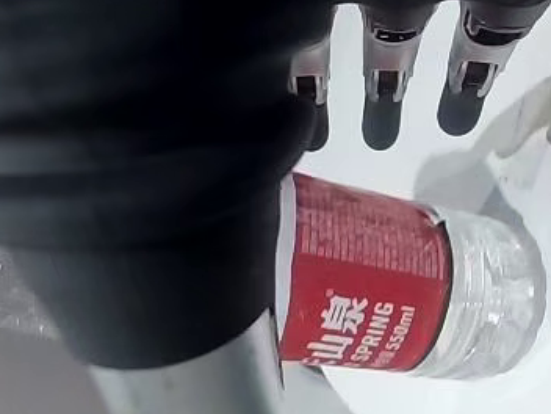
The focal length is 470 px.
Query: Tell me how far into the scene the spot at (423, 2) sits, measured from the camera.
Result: 0.073 meters
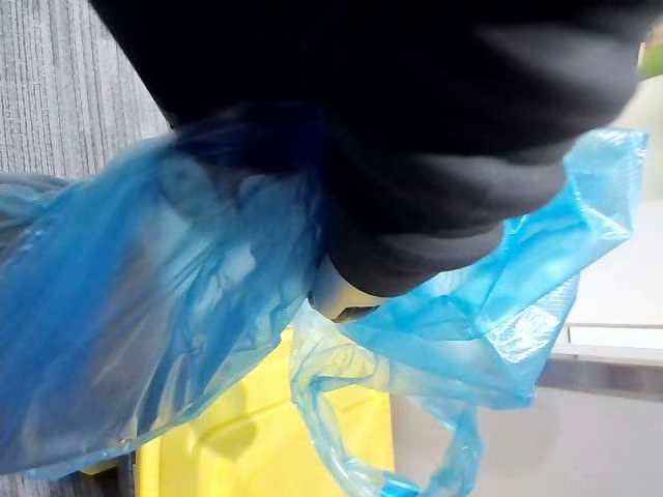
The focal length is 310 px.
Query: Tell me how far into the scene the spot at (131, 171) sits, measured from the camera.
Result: 0.073 meters
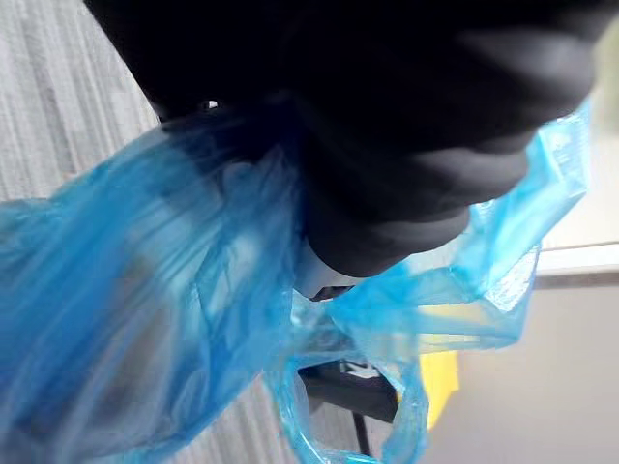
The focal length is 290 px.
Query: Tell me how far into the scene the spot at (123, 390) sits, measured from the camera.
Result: 0.075 meters
